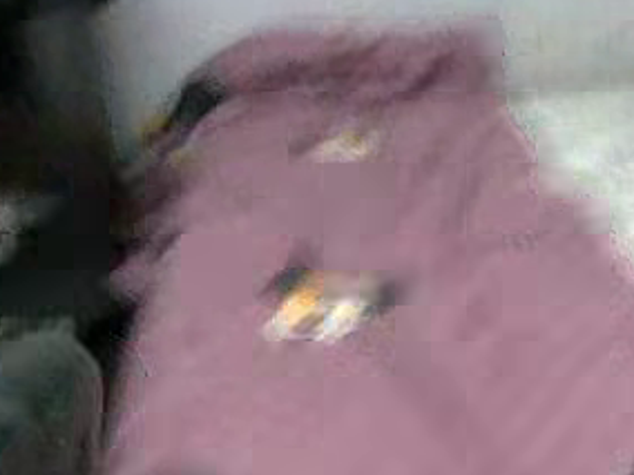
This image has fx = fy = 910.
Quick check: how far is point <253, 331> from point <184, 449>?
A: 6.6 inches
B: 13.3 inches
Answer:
A
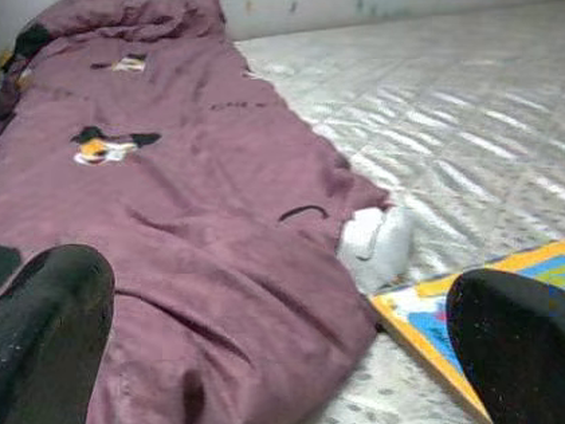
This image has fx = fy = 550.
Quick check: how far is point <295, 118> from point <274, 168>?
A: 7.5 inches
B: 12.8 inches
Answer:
A
